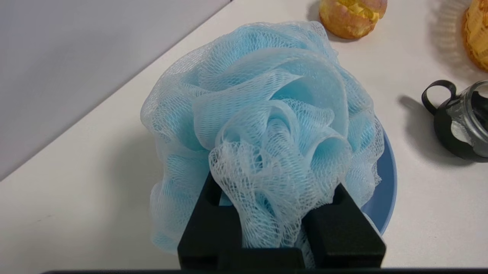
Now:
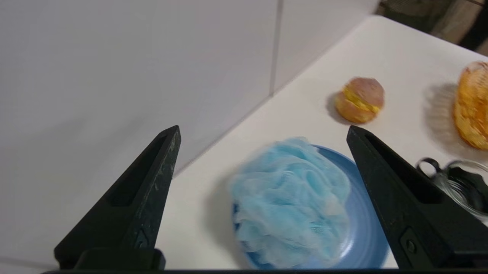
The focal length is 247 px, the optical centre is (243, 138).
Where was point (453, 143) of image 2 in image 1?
[461, 66]
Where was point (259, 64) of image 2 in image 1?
out of view
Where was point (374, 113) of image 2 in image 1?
[372, 23]
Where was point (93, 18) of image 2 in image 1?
out of view
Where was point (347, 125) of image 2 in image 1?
[335, 42]
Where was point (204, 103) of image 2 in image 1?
out of view
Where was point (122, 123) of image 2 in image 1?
out of view
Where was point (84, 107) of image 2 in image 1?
out of view
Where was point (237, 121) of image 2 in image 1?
[183, 35]
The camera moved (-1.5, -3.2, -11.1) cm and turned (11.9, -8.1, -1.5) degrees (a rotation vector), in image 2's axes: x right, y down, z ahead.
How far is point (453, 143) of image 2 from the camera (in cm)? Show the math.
In image 1: (461, 66)
Lens distortion: small
With the camera's turn undone = (461, 66) rotated by (-11.9, 8.1, 1.5) degrees = (523, 119)
Parallax in x = 523 − 453 = 70 px
Pixels from centre = 523 − 243 = 280 px
Depth = (focal length × move right − pixels from centre × move ahead) ÷ parallax = (247 × (-1.5) − 280 × (-11.1)) ÷ 70 = (-370.5 − (-3108)) ÷ 70 = 2737.5 ÷ 70 = 39.1 cm
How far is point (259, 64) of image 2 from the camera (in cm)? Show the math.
In image 1: out of view, so can't triangulate
Depth by eye ≈ 37.7 cm
